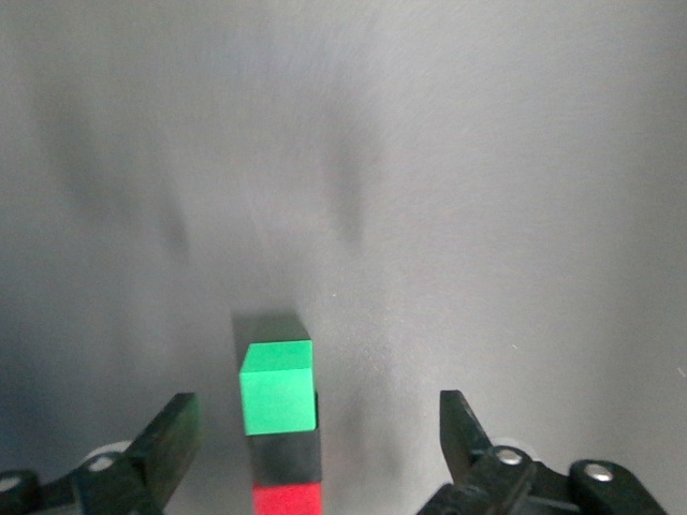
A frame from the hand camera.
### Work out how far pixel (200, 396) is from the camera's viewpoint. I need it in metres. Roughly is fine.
Roughly 0.24 m from the viewpoint.

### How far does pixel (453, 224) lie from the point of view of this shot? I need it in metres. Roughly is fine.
It's 0.23 m away.

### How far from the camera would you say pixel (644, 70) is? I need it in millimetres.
That's 217 mm.

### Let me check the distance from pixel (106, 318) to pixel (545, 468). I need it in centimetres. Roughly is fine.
~22 cm

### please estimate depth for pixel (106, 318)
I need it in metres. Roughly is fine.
Around 0.23 m.

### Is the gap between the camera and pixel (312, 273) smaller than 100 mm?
No

